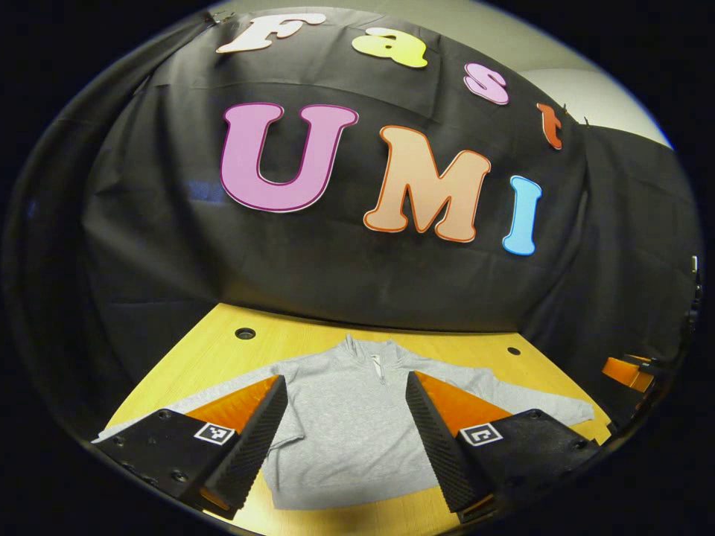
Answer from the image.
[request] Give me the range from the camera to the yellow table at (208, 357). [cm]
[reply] 39.6 centimetres
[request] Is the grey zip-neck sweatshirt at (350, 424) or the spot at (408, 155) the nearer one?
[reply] The grey zip-neck sweatshirt at (350, 424)
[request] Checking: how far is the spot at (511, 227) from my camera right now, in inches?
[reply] 24.0 inches
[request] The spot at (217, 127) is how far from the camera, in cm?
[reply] 40.9 centimetres
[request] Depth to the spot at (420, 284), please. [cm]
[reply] 63.7 centimetres
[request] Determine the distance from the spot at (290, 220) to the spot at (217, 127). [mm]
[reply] 346 millimetres
